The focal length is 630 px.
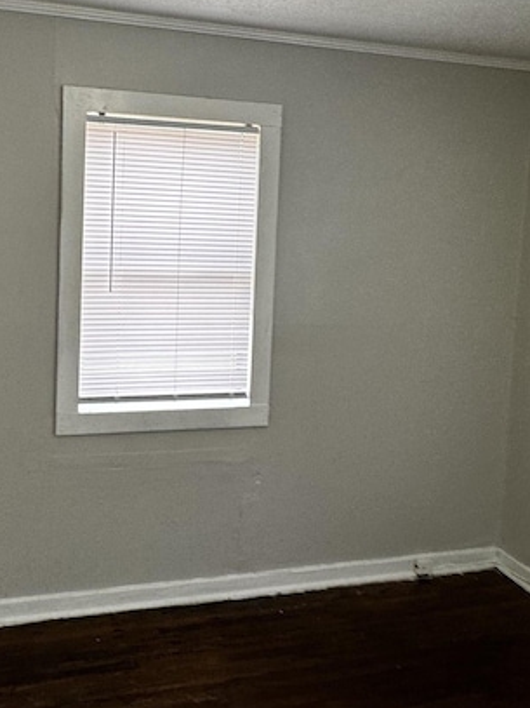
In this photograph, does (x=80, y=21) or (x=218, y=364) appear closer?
(x=80, y=21)

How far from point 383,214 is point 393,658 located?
185cm

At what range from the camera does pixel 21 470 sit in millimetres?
2591

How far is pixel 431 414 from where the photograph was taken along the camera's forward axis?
3318 mm

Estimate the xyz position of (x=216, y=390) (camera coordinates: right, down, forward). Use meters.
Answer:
(-0.24, 0.15, 2.90)

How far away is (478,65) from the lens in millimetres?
3042

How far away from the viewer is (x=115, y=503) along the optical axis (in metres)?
2.78

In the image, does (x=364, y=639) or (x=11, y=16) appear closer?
(x=11, y=16)

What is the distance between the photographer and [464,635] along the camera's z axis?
299 cm

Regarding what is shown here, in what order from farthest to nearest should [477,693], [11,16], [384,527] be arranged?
[384,527] → [477,693] → [11,16]

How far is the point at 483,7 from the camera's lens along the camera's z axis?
93.5 inches

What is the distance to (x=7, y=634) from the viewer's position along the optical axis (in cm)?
261

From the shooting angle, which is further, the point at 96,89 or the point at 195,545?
the point at 195,545

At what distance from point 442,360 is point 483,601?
1.10 m

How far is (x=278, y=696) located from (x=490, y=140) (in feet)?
8.44

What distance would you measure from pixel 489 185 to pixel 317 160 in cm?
91

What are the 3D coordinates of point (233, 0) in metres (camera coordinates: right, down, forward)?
(-0.12, -1.34, 2.25)

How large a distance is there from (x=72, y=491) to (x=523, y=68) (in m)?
2.89

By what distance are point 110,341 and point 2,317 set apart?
46 centimetres

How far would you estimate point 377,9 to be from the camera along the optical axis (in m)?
2.38

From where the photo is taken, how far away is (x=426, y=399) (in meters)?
3.29

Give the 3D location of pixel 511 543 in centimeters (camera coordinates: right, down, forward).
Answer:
(119, 91, 353)

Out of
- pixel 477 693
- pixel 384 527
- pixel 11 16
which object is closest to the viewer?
pixel 11 16
